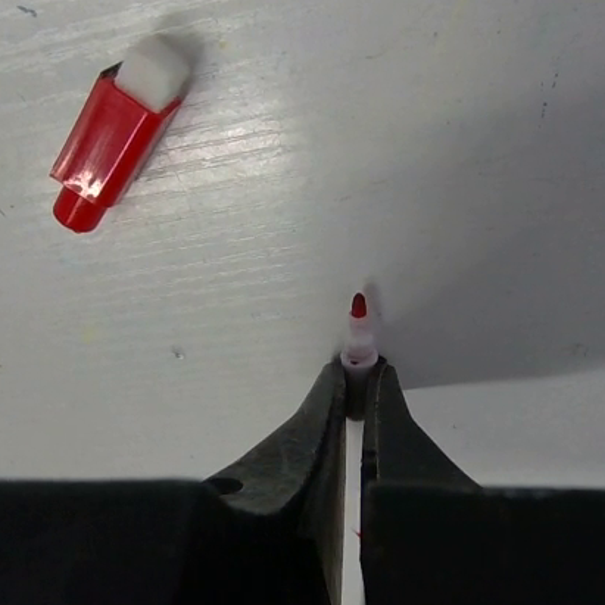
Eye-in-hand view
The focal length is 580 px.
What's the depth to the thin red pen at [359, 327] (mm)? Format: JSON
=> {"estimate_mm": 137}
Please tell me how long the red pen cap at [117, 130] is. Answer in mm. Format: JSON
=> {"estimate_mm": 41}
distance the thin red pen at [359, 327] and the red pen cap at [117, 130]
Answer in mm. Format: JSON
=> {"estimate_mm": 66}
